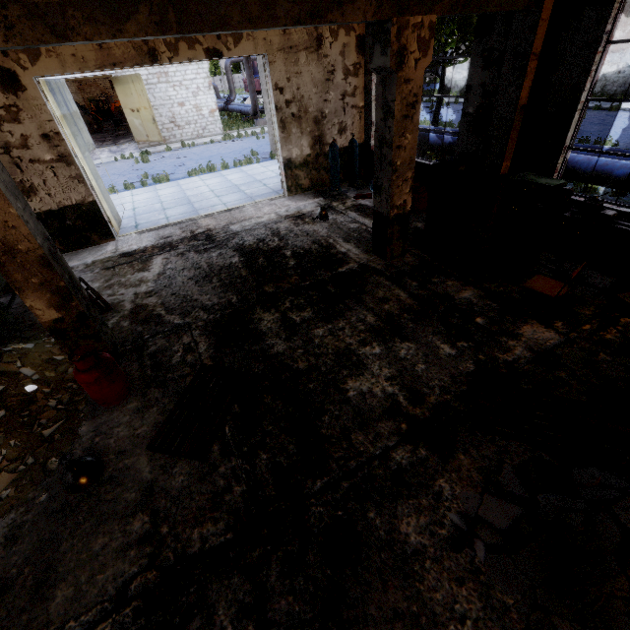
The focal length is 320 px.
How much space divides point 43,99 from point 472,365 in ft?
34.5

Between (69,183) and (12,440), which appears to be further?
(69,183)

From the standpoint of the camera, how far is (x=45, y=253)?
4047mm

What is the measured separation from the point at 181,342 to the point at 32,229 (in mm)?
2468

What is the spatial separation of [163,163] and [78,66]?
38.5 ft

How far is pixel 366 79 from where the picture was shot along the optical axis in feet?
33.1

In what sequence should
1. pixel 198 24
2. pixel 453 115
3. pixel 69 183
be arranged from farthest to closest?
pixel 453 115 > pixel 69 183 > pixel 198 24

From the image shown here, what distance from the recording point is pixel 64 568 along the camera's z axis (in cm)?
300

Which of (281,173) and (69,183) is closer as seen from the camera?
(69,183)

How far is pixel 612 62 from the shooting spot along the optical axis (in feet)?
66.2

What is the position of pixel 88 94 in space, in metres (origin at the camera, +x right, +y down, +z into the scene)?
(-42.61, -41.50, 59.16)

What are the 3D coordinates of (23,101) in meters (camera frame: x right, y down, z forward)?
(-6.57, -4.80, 7.09)

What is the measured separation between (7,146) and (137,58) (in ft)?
12.0

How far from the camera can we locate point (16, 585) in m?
2.93

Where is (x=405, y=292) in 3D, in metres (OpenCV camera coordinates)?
(1.70, -0.42, 5.96)

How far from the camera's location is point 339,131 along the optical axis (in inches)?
421

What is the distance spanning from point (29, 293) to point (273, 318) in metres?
3.42

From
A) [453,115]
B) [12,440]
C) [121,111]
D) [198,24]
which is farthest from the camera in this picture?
[121,111]

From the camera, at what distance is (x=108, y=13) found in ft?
10.7

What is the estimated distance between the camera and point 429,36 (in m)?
4.81

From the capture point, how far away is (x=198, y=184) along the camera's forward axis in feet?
45.4

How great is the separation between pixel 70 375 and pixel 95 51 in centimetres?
739

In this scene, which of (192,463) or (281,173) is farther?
(281,173)
